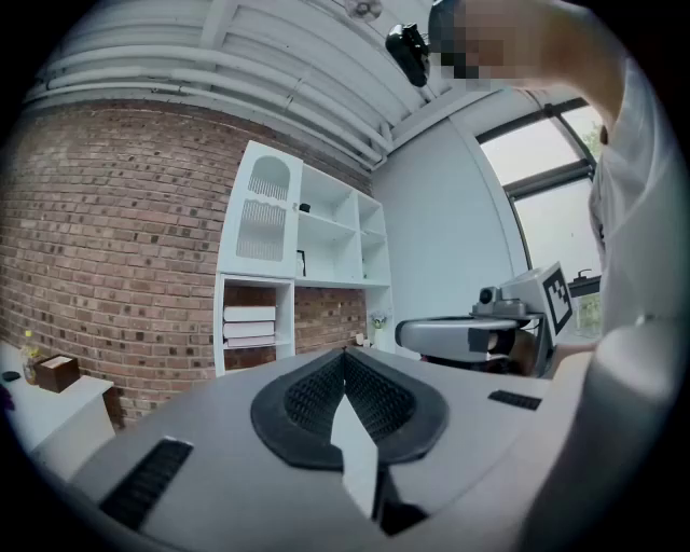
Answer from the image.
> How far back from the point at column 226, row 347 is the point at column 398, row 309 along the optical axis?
~95.0 centimetres
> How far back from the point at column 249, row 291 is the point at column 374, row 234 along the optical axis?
~24.0 centimetres
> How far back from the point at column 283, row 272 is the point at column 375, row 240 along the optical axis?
~51.7 centimetres
